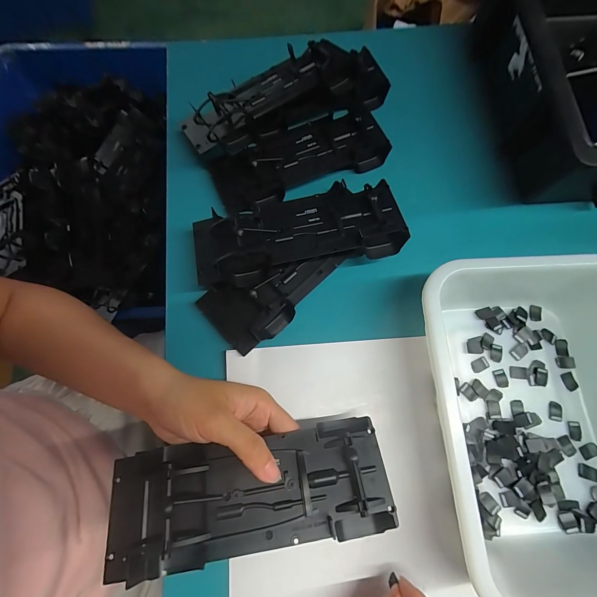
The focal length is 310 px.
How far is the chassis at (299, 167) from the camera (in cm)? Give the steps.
Edge pixels: (214, 187), (383, 131)
True size ≈ 19.7 cm
Size in pixels = √((383 − 214)² + (187 − 131)²) = 178 px
Depth = focal length × true size ÷ size in pixels = 310 × 19.7 ÷ 178 = 34.3 cm
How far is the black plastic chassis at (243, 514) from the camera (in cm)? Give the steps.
Edge pixels: (109, 527), (385, 466)
True size ≈ 19.6 cm
Size in pixels = √((385 − 109)² + (527 − 466)²) = 283 px
Depth = focal length × true size ÷ size in pixels = 310 × 19.6 ÷ 283 = 21.5 cm
